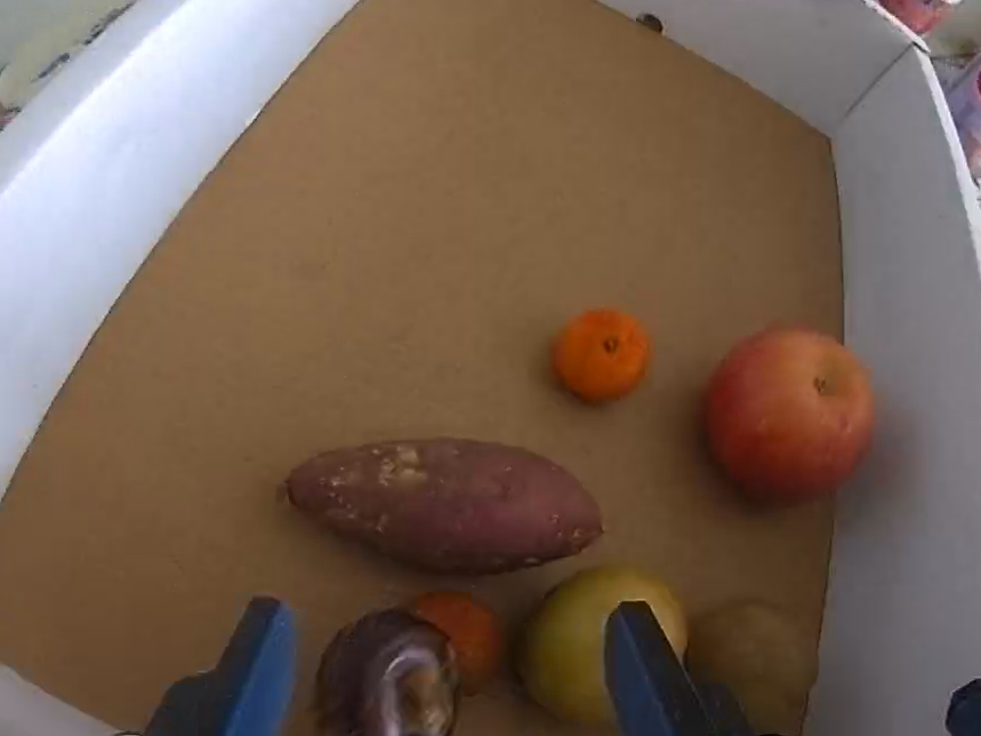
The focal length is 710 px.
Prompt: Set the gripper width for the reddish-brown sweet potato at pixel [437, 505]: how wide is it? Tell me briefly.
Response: The reddish-brown sweet potato at pixel [437, 505] has a width of 3.7 centimeters.

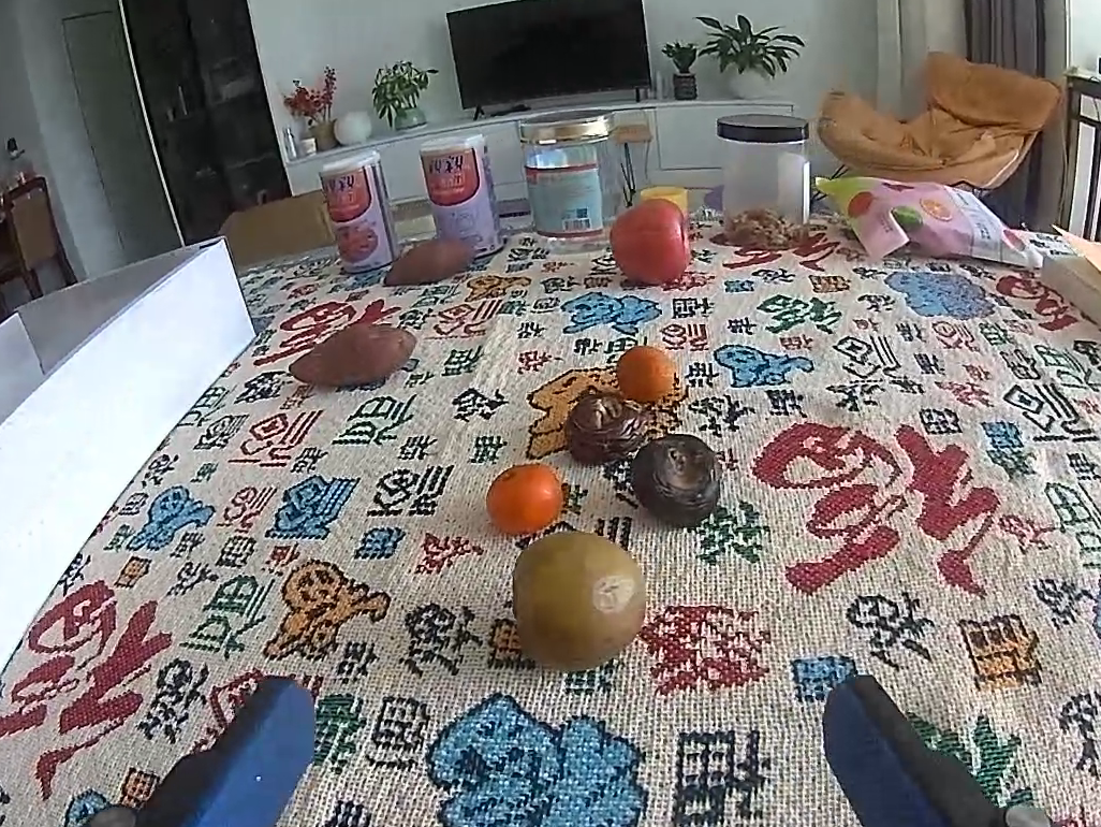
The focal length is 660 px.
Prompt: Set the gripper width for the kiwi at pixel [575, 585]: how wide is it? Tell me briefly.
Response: The kiwi at pixel [575, 585] has a width of 4.4 centimeters.

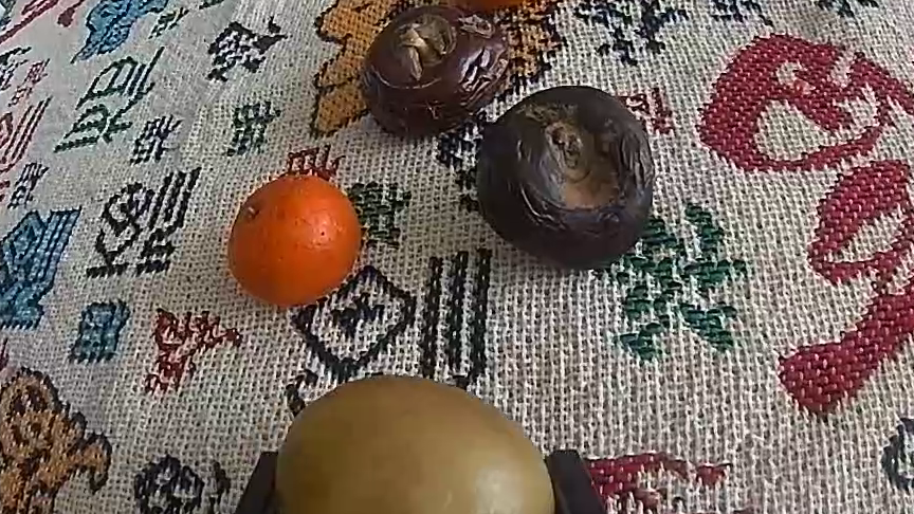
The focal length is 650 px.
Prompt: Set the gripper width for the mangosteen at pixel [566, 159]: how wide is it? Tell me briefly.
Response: The mangosteen at pixel [566, 159] has a width of 3.8 centimeters.

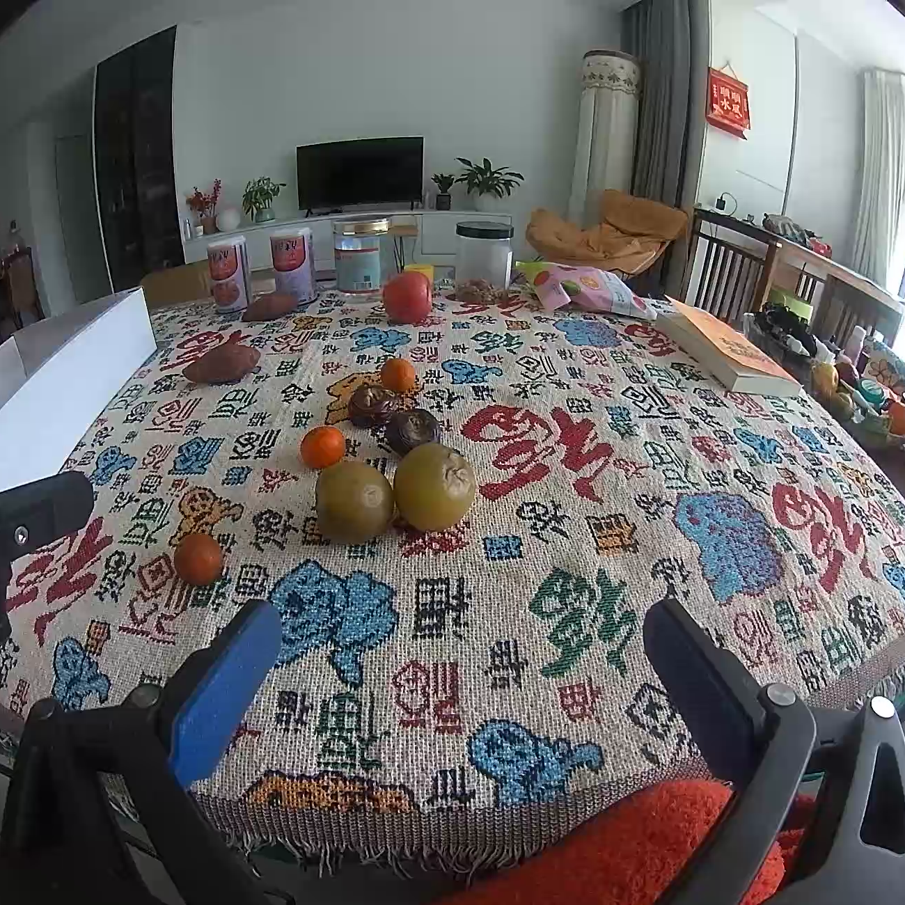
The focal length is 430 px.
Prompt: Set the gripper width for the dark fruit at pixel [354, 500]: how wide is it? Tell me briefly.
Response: The dark fruit at pixel [354, 500] has a width of 4.4 centimeters.

